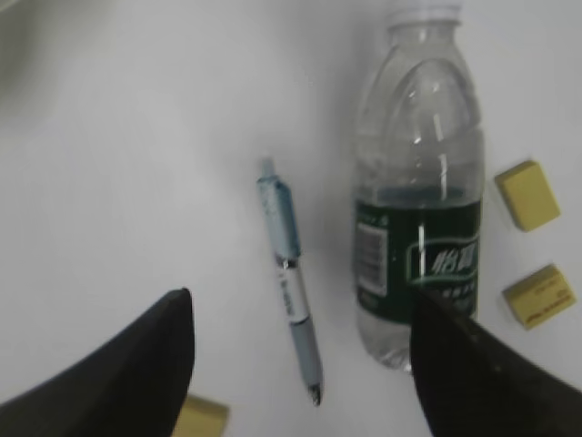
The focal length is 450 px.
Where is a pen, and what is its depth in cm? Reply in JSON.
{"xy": [275, 193], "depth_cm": 24.0}
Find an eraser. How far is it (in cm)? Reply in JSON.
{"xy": [524, 187], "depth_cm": 23.8}
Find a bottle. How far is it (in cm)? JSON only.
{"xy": [419, 179], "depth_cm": 20.4}
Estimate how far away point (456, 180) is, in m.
0.20
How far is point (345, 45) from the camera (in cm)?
22.9
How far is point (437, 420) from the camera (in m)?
0.10
